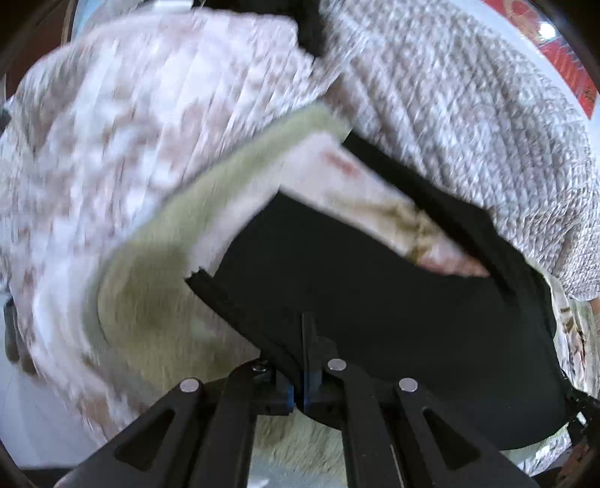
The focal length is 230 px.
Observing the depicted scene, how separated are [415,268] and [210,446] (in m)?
0.215

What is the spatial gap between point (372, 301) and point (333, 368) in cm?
9.3

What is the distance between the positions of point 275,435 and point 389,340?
0.099 metres

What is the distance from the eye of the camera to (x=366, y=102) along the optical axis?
1.189 ft

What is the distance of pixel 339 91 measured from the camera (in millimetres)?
361

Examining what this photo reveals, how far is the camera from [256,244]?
157 millimetres

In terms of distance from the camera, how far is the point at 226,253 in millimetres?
145

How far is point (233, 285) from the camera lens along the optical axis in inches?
5.30

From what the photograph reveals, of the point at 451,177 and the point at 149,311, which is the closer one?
the point at 149,311

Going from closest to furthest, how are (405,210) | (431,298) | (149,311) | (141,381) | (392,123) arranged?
(141,381)
(149,311)
(431,298)
(405,210)
(392,123)

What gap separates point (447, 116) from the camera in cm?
33.3

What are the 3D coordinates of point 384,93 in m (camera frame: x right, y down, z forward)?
(0.169, -0.316, 0.339)

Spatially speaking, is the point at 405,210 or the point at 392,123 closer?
the point at 405,210

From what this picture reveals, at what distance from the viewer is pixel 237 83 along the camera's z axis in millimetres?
173

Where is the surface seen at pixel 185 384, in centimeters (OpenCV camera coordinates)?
(-4.0, 4.6, 6.7)

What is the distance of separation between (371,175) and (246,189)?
19.6cm

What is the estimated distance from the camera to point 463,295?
197 mm

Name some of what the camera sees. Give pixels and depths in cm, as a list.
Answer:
- patterned white quilt (131, 113): 10.7 cm
- bulky grey-beige quilt (469, 113): 31.2 cm
- green-edged fleece blanket (158, 285): 11.8 cm
- black pants (394, 312): 16.2 cm
